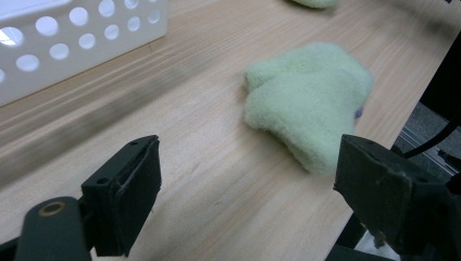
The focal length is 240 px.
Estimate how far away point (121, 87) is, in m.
0.145
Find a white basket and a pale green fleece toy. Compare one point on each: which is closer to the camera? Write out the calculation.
White basket: pixel (63, 35), depth ≈ 11.5 cm
Pale green fleece toy: pixel (309, 86), depth ≈ 14.2 cm
Depths: 11.5 < 14.2
Closer: white basket
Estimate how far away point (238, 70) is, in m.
0.177
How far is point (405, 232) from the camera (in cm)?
6.2
